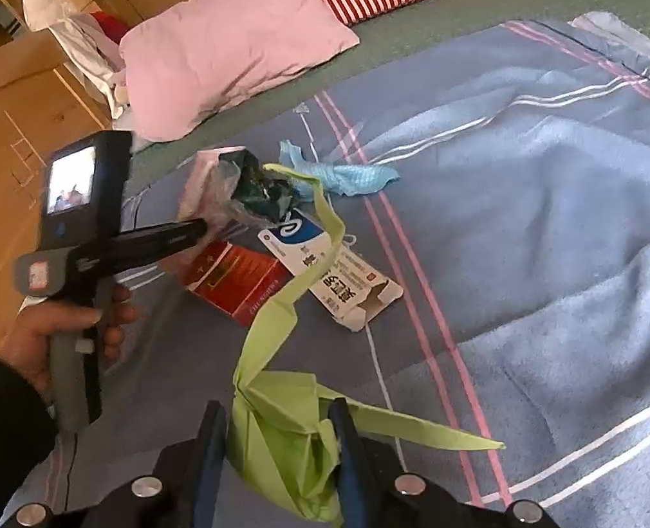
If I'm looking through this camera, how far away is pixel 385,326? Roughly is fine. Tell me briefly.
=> The depth is 247mm.
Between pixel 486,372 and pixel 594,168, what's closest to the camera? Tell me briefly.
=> It looks like pixel 486,372 is nearer.
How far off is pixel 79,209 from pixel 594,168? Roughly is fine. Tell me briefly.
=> About 375mm.
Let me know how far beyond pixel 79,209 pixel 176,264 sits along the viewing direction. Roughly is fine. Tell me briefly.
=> Something like 137mm.
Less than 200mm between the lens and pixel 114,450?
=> Nope
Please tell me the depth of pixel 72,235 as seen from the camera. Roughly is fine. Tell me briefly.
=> About 227mm.
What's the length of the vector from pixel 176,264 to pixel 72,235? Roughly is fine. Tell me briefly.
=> roughly 143mm
